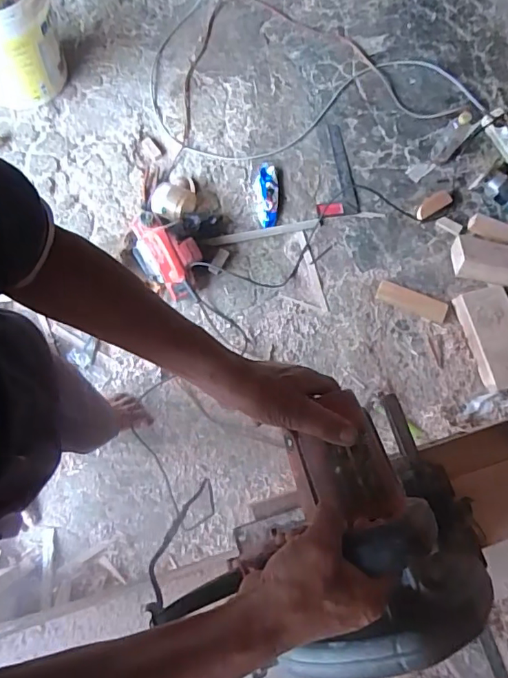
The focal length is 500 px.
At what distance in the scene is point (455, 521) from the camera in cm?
54.2

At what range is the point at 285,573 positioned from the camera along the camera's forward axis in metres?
0.366

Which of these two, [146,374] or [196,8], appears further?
[196,8]

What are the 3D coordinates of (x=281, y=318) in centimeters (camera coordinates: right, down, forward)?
(7.2, -5.8, 137.6)

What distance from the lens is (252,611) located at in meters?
0.358

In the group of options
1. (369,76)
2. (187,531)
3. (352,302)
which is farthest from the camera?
(369,76)

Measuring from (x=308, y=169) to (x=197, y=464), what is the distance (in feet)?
2.923

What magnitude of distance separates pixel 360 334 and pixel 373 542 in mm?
1030

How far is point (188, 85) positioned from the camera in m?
1.492

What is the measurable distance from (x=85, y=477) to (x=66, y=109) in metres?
1.069

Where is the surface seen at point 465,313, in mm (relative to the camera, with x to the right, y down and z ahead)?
(564, -70, 1373)

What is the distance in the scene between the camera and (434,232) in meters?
1.454

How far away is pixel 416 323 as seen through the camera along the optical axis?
1.390 m

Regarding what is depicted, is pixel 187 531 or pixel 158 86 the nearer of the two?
pixel 187 531

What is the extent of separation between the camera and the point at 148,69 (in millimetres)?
1512

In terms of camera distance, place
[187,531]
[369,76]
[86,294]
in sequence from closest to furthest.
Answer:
[86,294], [187,531], [369,76]

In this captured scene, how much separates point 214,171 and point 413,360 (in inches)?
30.58

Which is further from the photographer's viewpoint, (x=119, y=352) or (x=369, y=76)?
(x=369, y=76)

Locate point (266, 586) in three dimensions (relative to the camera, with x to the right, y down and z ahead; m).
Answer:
(0.008, 0.175, 0.366)

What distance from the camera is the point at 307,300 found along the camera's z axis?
1.388 meters

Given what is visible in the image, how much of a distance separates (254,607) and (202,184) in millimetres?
1274

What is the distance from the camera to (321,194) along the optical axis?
1.452 meters

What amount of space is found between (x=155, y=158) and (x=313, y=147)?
0.475 meters
